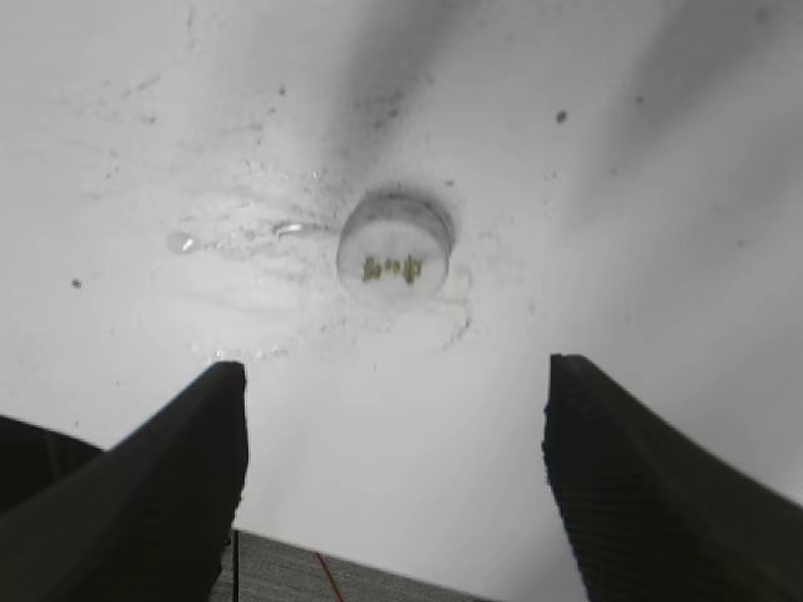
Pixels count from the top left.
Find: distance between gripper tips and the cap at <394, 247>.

Around 48mm, I'd say.

